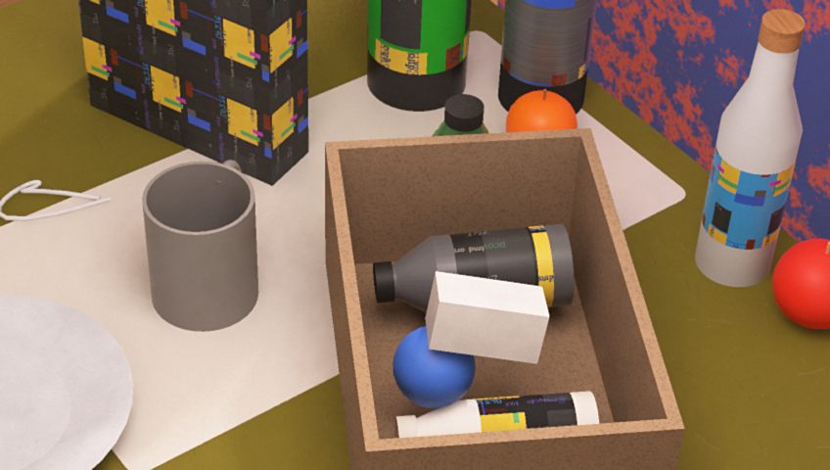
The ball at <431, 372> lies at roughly 3.8 feet from the camera.
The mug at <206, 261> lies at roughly 4.1 feet from the camera.
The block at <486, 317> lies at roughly 3.8 feet from the camera.
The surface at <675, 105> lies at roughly 6.0 feet from the camera.
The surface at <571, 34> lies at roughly 4.7 feet from the camera.
